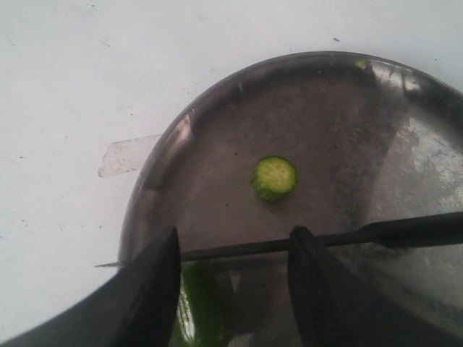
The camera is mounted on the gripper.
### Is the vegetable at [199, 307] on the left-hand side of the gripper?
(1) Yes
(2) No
(1)

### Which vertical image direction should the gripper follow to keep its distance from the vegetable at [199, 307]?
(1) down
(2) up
(2)

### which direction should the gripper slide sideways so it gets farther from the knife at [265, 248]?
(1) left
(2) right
(1)

